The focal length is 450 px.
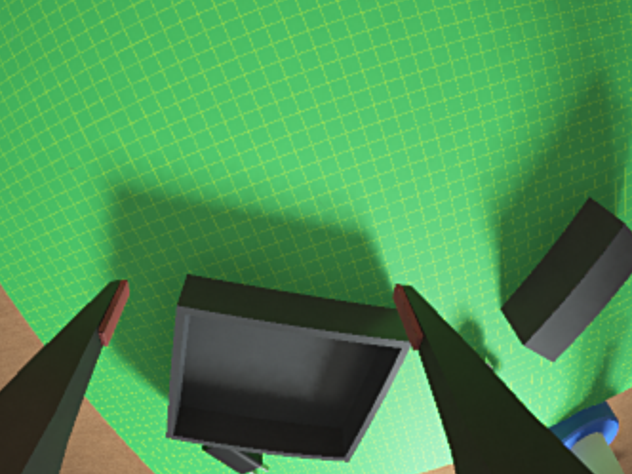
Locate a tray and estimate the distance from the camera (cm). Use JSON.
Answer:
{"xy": [278, 370], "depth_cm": 30.9}

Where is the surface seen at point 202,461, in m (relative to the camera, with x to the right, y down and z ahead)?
(-0.099, 0.207, 0.364)

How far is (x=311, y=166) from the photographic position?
9.64 inches

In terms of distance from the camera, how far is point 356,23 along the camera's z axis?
211 millimetres

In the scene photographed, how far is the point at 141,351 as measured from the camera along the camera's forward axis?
298 millimetres

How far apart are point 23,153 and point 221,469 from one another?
1.047ft

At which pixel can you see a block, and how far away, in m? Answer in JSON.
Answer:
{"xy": [573, 280], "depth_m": 0.252}

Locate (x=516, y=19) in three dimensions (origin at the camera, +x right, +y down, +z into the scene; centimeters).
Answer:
(11.6, -11.9, 21.3)

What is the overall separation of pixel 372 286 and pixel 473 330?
0.299 feet

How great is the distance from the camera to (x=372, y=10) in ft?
0.68

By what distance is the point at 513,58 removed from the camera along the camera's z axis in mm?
223

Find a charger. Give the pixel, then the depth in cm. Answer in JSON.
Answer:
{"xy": [238, 459], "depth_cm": 33.8}

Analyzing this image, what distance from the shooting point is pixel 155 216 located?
0.25 meters

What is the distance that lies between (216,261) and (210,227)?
0.02 m

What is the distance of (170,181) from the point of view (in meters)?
0.24

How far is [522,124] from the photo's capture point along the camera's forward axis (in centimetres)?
24.2
